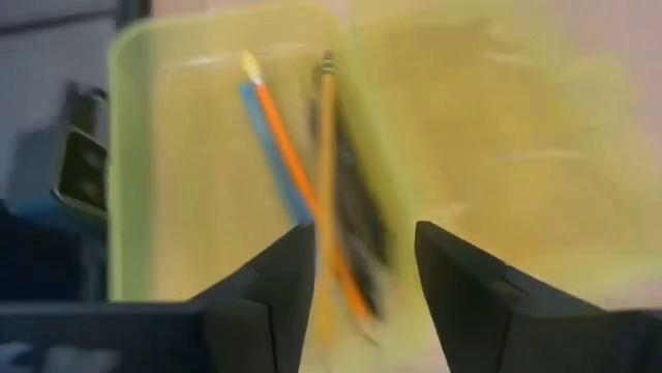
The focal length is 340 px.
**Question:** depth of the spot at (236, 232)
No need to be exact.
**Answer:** ~19 cm

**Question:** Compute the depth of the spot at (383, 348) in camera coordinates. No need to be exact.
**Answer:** ~17 cm

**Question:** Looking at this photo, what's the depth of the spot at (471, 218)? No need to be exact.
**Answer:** ~19 cm

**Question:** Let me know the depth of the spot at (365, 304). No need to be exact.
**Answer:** ~17 cm

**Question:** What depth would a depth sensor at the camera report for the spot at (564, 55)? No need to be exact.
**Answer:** ~24 cm

